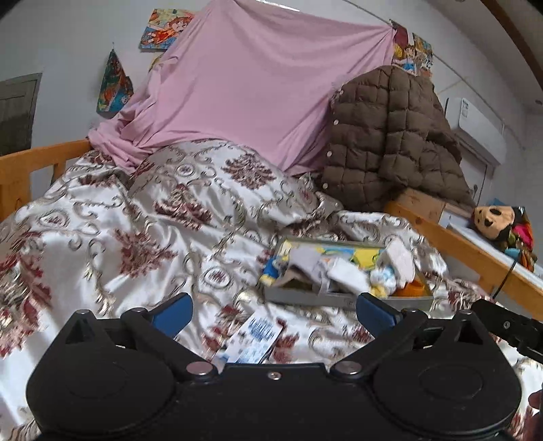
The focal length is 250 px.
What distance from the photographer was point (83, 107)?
0.97 meters

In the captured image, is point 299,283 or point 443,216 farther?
point 443,216

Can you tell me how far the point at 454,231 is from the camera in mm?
597

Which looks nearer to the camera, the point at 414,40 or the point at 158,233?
the point at 158,233

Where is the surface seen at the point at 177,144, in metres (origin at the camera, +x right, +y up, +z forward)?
(-0.354, 0.328, 0.838)

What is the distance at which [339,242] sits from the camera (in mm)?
695

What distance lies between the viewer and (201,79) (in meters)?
0.95

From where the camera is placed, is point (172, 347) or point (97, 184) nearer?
point (172, 347)

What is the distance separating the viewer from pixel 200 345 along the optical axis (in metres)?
0.32

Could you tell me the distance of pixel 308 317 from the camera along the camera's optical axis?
447mm

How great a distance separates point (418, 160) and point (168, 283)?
35.10 inches

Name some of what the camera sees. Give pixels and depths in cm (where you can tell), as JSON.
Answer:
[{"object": "shallow grey tray", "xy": [339, 299], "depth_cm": 46.8}, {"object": "blue-white packet", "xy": [255, 343], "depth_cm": 33.9}, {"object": "plush toy", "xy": [491, 221], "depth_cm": 57.4}, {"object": "brown puffer jacket", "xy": [390, 135], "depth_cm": 81.3}, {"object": "pink sheet", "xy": [257, 91], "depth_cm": 103.3}, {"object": "floral satin quilt", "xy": [135, 231]}]

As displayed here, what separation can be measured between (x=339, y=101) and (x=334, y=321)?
0.92 meters

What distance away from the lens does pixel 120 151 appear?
75.5cm

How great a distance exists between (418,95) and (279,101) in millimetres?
625

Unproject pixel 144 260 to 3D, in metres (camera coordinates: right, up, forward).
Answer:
(-0.253, -0.050, 0.446)

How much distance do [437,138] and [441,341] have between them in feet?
3.51

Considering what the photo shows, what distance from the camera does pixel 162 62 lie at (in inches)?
32.76
